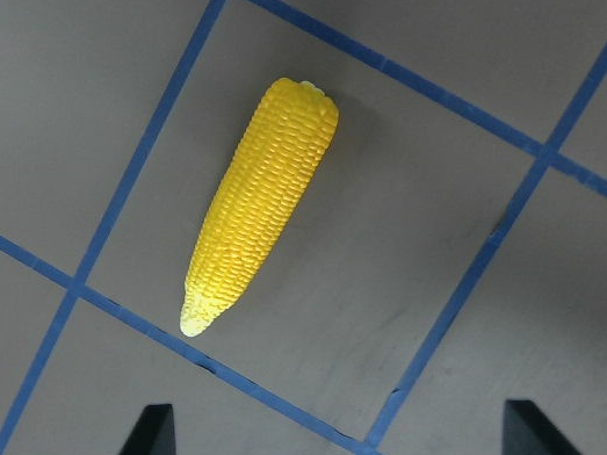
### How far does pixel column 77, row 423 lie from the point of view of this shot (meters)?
Approximately 0.399 meters

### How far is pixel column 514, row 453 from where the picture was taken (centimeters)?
Approximately 14.0 centimeters

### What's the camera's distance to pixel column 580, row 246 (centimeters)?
Approximately 35.5 centimeters

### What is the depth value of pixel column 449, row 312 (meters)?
Approximately 0.367 meters

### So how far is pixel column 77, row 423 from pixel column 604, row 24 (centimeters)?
Approximately 45.4 centimeters

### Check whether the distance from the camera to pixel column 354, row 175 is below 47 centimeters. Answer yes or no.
Yes

